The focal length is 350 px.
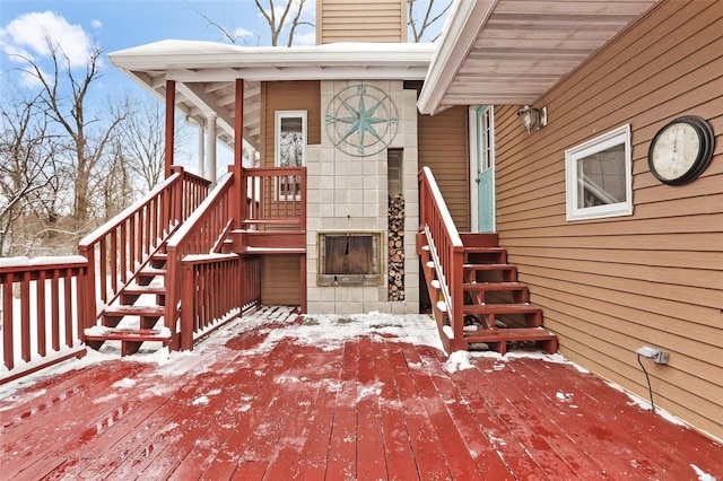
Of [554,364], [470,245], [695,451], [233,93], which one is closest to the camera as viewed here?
[695,451]

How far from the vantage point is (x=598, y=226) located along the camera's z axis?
273cm

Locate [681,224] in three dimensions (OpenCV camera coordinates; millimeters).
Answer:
(1901, -97, 2051)

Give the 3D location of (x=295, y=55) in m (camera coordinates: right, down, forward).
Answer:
(-0.93, -2.59, 4.85)

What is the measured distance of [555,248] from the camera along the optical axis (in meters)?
3.29

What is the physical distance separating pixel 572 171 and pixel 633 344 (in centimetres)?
150

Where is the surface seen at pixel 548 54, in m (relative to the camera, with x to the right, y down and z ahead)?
(1.48, -1.47, 2.74)

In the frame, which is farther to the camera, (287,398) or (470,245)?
(470,245)

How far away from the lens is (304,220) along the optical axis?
5.04 meters

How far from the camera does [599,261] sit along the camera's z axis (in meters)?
2.73

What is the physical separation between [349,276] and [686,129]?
3825mm

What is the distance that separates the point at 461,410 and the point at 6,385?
320 cm

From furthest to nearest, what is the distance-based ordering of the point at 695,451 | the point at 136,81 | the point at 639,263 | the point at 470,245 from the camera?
the point at 136,81 > the point at 470,245 > the point at 639,263 > the point at 695,451

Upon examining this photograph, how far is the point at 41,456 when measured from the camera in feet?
5.57

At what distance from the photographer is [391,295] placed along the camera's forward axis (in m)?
5.02

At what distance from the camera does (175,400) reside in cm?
229

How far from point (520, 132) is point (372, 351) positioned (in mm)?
2965

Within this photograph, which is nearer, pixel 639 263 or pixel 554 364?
pixel 639 263

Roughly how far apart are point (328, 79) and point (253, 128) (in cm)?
334

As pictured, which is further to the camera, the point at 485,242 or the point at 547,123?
the point at 485,242

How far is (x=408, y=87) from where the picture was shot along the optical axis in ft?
19.5

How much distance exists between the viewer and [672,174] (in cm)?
206

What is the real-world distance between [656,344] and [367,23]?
273 inches
